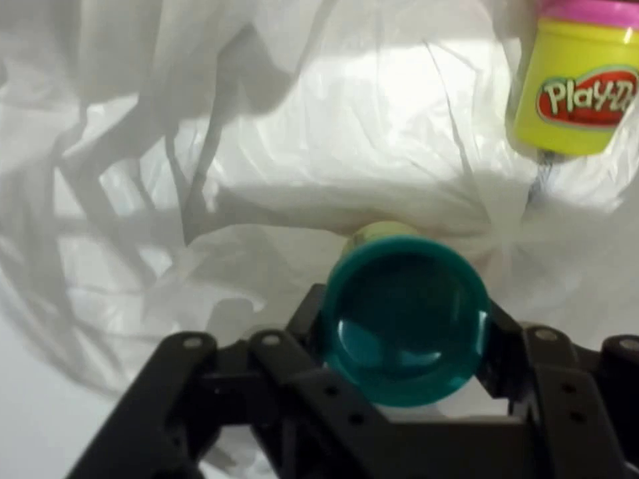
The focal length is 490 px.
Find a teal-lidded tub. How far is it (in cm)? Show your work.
Position in the image: (407, 303)
Endpoints: (328, 279), (480, 363)
Size in the image = sqrt((480 - 328)^2 + (363 - 279)^2) = 174 px
True size: about 5.0 cm
Depth = focal length * true size / size in the image = 490 * 5.0 / 174 = 14.1 cm
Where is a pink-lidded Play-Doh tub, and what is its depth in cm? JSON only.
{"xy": [589, 82], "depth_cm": 18.1}
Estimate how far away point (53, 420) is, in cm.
35.9
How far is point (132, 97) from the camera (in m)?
0.251
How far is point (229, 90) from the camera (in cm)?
24.0
